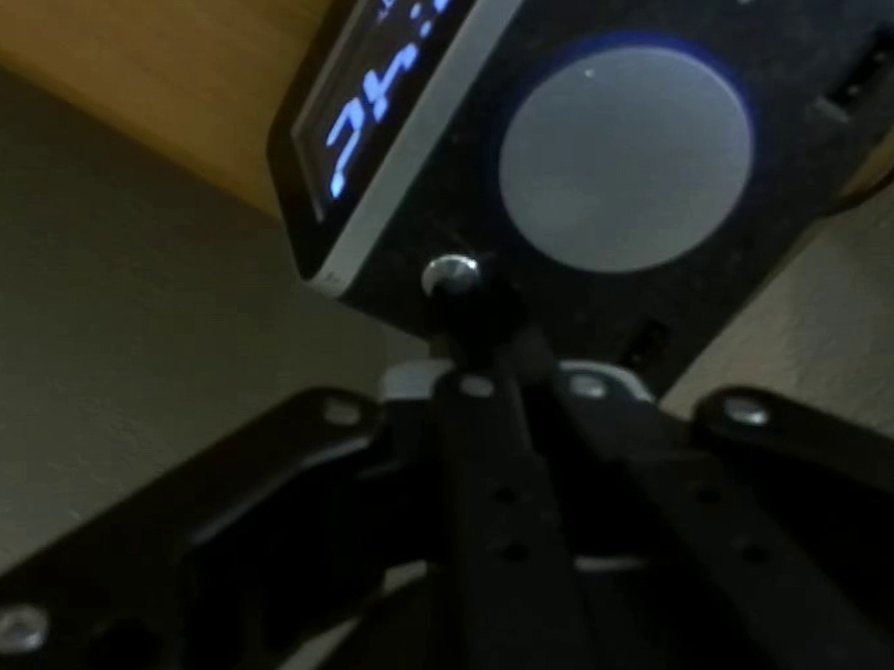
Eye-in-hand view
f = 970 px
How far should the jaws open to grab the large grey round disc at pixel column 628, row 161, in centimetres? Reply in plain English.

The estimated width of the large grey round disc at pixel column 628, row 161 is 3.9 cm.

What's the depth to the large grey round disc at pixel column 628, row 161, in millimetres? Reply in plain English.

The distance from the camera to the large grey round disc at pixel column 628, row 161 is 154 mm.

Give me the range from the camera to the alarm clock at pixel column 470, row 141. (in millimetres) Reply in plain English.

The alarm clock at pixel column 470, row 141 is at a depth of 158 mm.

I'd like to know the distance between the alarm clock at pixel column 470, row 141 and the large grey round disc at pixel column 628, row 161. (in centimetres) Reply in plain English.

The real-world distance between the alarm clock at pixel column 470, row 141 and the large grey round disc at pixel column 628, row 161 is approximately 2.5 cm.

